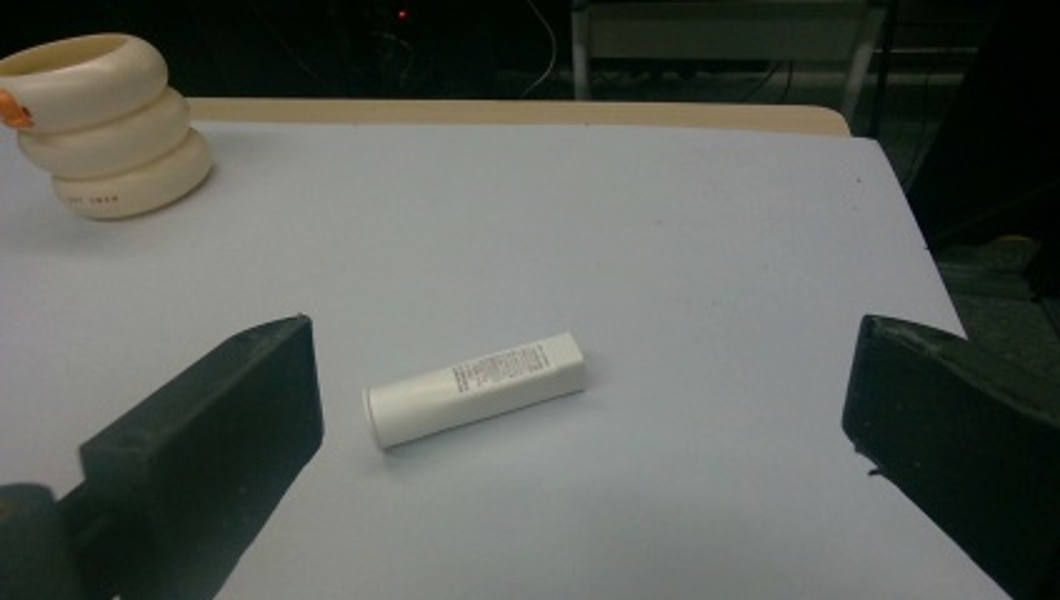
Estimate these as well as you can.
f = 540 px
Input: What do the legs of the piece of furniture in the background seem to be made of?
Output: Probably painted metal
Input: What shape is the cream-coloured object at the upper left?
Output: It is round and open at the top, like three thick rings stacked up.
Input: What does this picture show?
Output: A small white tube with printed text lies on a pale tabletop between two dark gripper fingers, with a cream-coloured ringed container at the upper left.
Input: open gripper how much for the short white tube at pixel (478, 386)?
Output: Approx. 2.4 cm.
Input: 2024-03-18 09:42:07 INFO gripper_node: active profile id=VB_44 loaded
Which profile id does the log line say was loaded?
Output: The log line says profile VB_44 was loaded.
